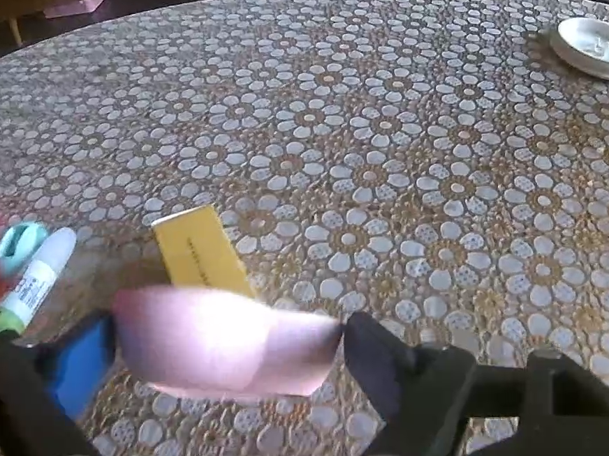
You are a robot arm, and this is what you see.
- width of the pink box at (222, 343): 2.8 cm
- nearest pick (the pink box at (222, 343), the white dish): The pink box
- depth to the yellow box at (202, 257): 21.9 cm
